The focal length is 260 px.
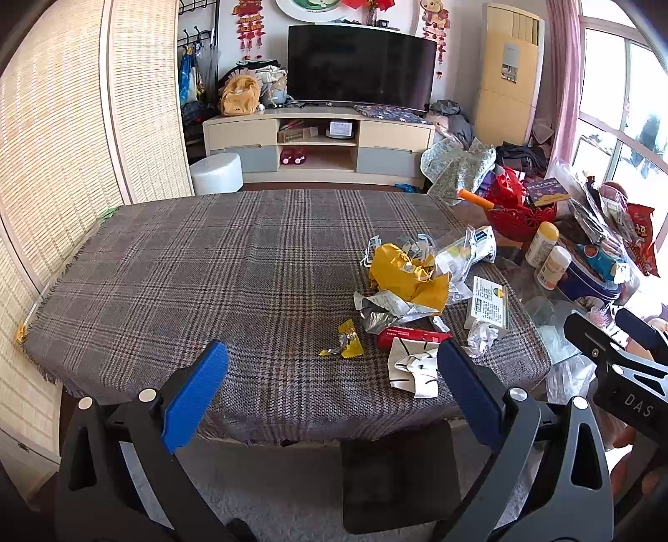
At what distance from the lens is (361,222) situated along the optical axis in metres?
0.52

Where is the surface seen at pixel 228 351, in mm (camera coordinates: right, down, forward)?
(-127, 100, 282)

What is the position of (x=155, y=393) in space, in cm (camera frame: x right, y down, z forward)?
(-6.1, 4.3, 6.5)

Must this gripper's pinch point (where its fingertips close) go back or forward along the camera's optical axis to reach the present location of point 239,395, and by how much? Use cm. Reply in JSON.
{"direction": "forward", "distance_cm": 11.3}

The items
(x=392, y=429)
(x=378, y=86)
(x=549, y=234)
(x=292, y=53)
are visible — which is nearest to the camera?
(x=392, y=429)

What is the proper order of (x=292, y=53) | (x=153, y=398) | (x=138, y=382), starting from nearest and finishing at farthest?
1. (x=153, y=398)
2. (x=138, y=382)
3. (x=292, y=53)

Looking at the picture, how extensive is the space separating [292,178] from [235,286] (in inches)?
53.76

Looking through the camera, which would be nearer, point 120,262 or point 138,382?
point 138,382

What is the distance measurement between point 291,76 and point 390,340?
187.7 cm

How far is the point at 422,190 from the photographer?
162.8 centimetres

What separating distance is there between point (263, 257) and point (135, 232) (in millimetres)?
365

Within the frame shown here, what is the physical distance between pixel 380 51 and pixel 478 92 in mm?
776

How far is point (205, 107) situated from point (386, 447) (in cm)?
213.9

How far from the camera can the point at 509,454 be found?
0.04m

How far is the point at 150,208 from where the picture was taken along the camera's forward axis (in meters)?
0.56

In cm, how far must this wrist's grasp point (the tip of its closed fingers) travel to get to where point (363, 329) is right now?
20.2

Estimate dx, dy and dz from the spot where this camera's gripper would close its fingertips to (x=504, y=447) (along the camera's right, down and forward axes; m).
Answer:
(0.046, 0.013, -0.086)

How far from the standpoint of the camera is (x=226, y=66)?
1391mm

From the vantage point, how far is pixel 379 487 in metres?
0.28

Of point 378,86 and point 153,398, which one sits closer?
point 153,398

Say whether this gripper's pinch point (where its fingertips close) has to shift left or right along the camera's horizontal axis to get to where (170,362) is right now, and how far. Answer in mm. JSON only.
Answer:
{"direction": "left", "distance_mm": 205}

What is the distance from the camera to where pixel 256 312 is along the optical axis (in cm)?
33.3

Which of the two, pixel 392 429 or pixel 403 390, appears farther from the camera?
pixel 392 429

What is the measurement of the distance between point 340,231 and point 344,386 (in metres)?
0.30

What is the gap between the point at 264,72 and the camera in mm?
1297

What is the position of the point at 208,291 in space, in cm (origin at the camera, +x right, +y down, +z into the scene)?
(-18.9, 3.4, 35.6)

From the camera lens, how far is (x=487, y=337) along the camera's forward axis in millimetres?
285
